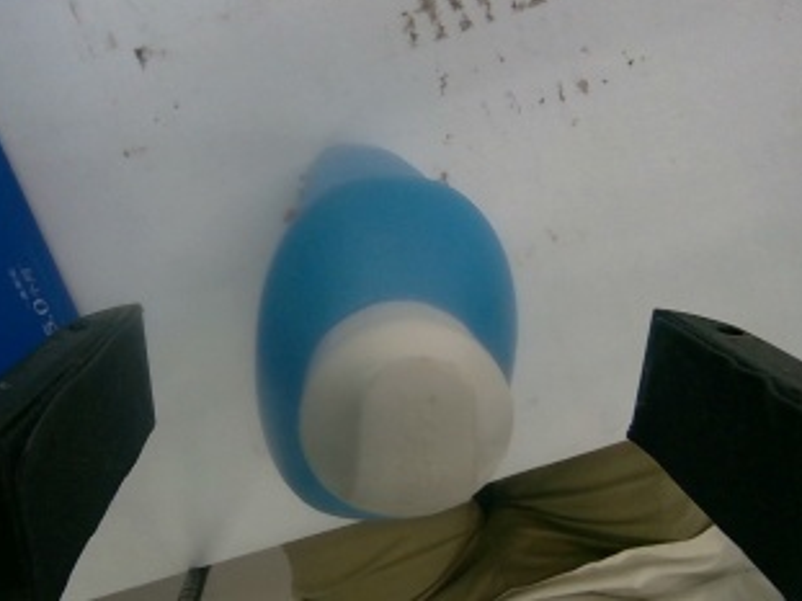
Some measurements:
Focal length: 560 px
How far off is the bottle near <385, 341> from the white cap near <406, 401>? 0.9 cm
For a two-finger grasp, how wide is the white cap near <406, 401>? Best guess: 3.1 cm.
Estimate the camera's range to the white cap near <406, 401>. Roughly 7.8 cm.
